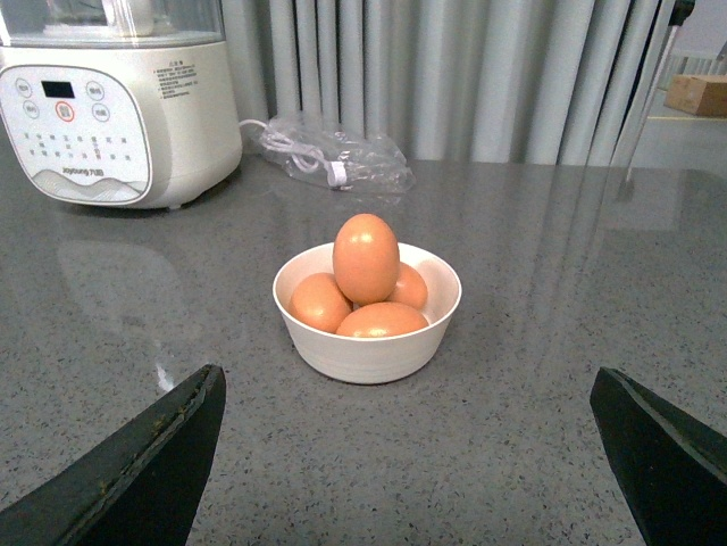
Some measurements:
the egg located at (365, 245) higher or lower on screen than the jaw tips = higher
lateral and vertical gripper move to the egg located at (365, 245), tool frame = left: 0.01 meters, then down: 0.05 meters
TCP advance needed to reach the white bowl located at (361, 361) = 0.12 meters
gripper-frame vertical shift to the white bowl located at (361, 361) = down: 0.10 meters
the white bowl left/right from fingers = left: 0.01 meters
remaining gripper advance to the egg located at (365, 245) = 0.17 meters
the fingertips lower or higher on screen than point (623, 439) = higher
